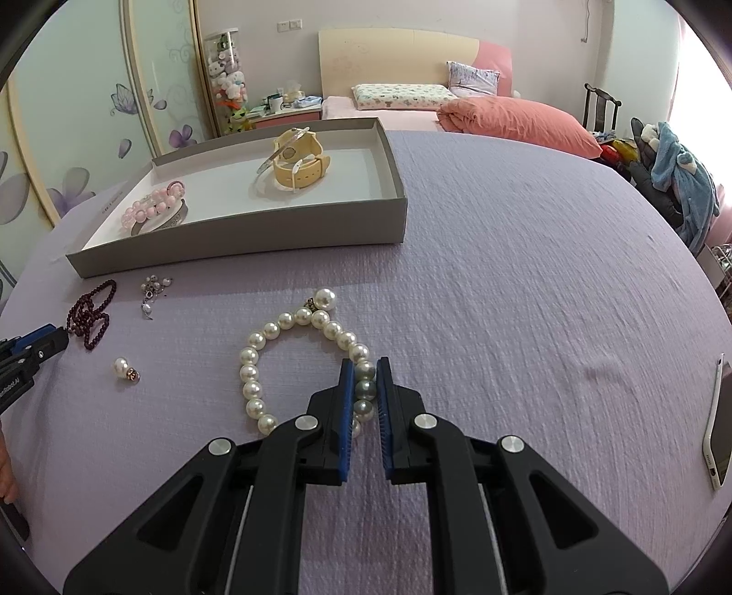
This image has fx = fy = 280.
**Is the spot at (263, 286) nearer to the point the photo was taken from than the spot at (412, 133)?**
Yes

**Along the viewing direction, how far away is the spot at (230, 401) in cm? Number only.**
11.9

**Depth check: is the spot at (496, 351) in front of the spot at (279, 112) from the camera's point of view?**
Yes

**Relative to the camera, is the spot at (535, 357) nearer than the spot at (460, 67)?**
Yes

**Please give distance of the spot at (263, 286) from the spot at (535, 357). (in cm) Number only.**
16.2

